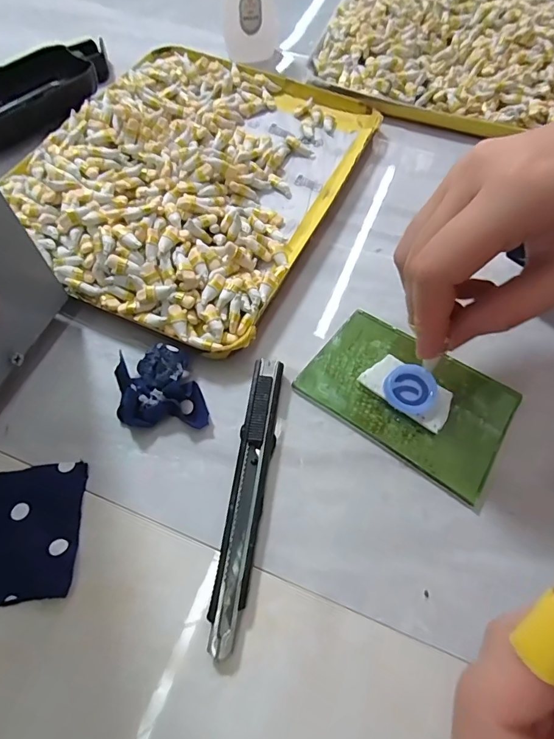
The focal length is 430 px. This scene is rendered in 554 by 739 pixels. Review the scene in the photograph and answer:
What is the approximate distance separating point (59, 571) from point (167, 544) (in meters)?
0.045

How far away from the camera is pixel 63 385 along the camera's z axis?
23.1 cm

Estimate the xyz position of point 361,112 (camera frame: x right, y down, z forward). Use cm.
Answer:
(6.5, -19.7, 33.2)

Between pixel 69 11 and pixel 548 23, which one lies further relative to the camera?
pixel 69 11

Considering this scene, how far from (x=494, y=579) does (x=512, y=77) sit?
366 mm

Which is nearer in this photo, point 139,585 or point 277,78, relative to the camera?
point 139,585

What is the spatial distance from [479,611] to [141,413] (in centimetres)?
17.9

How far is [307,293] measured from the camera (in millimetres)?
261

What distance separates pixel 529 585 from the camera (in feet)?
0.612

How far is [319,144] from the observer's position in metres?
0.320

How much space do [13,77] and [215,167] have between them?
0.606 feet

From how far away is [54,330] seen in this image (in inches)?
9.69

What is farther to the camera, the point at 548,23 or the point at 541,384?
the point at 548,23

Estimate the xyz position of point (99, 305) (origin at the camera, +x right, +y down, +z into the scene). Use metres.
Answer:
(-0.098, -0.035, 0.237)

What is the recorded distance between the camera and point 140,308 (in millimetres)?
237

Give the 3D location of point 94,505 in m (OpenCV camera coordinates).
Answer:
(-0.086, 0.064, 0.200)

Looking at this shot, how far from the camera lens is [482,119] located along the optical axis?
1.050 feet

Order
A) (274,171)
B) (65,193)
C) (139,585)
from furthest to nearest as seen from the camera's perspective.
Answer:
(274,171)
(65,193)
(139,585)

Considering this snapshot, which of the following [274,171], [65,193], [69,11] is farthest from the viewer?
[69,11]

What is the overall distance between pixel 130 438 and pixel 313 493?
0.314 ft

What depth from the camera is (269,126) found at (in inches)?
13.05

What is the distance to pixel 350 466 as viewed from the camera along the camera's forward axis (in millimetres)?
212

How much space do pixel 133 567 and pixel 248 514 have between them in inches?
2.19
